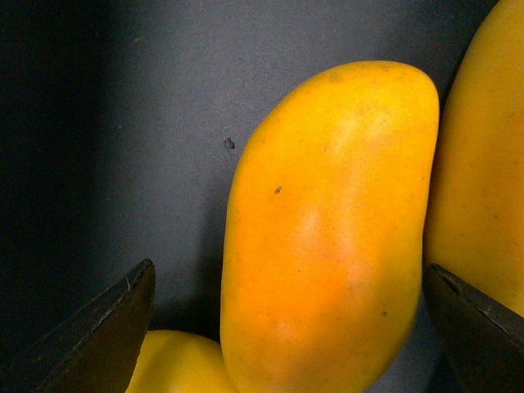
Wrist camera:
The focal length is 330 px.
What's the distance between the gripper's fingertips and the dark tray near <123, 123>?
approximately 9.5 centimeters
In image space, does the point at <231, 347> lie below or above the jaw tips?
below
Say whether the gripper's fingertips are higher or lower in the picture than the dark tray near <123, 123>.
lower
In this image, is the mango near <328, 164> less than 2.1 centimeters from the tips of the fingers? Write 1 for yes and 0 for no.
0
